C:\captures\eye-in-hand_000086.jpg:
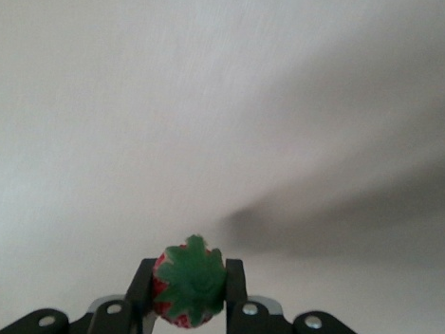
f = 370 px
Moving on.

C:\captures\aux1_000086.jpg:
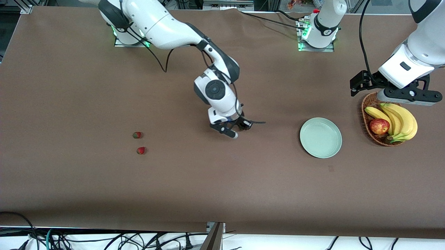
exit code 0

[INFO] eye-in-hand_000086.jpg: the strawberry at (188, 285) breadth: 2.7 centimetres
